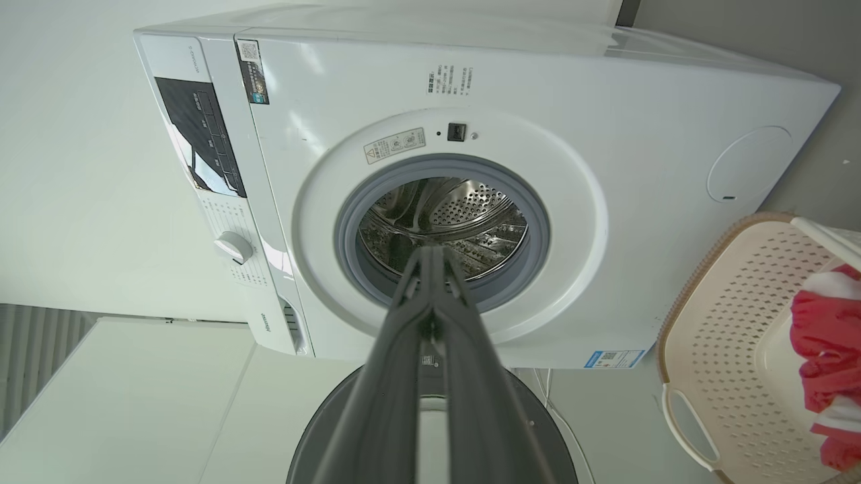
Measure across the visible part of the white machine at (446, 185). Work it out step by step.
Real size ≈ 82.4 cm
Edge pixels: (186, 174), (762, 200)
Apparent size = √((762 - 186)² + (200 - 174)²) = 577 px
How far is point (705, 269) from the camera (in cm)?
43.5
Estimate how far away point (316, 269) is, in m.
0.570
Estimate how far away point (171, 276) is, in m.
1.331
